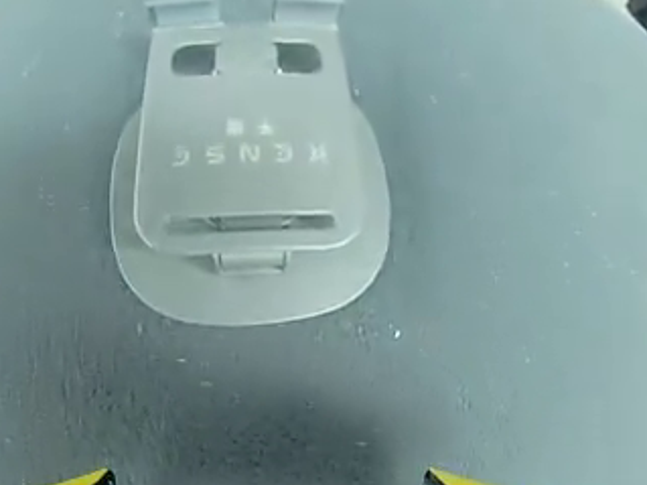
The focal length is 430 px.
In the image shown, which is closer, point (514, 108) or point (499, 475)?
point (499, 475)

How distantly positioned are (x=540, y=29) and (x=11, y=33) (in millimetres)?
247

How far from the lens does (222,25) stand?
0.404ft

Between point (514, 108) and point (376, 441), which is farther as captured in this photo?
point (514, 108)

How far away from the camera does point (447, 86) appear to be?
0.509ft

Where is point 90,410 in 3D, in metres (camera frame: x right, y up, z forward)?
(-0.067, -0.047, 0.102)

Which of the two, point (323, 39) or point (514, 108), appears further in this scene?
point (514, 108)

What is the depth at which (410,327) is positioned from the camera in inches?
4.97

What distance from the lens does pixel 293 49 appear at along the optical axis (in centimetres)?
12.8

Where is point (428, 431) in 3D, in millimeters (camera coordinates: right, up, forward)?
(34, -56, 119)

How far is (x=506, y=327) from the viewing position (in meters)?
0.132

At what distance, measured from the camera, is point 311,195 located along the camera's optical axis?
0.109 metres

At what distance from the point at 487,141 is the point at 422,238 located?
52mm

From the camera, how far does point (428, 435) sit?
0.118 m

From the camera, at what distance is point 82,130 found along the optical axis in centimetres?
12.5

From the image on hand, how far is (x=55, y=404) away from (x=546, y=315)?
0.541 feet

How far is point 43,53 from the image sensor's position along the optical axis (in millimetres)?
132

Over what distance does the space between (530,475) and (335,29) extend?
0.164 meters

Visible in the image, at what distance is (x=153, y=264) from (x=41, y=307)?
0.039 m

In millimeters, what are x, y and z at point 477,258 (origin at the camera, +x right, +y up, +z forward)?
(52, -4, 137)
